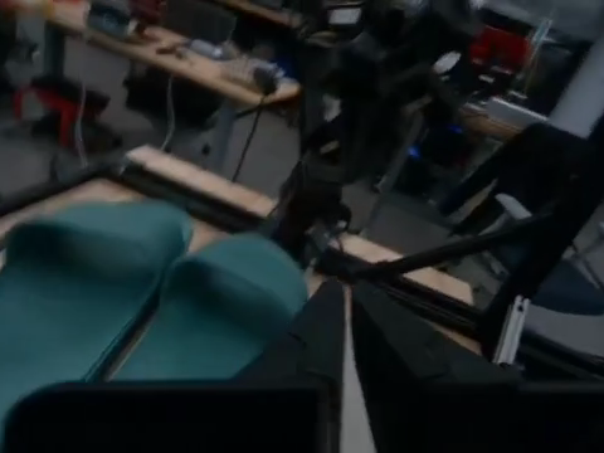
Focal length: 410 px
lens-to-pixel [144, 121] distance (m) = 2.7
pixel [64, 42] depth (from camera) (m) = 2.5
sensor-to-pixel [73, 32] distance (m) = 2.0
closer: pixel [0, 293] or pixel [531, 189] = pixel [0, 293]
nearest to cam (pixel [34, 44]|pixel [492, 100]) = pixel [492, 100]
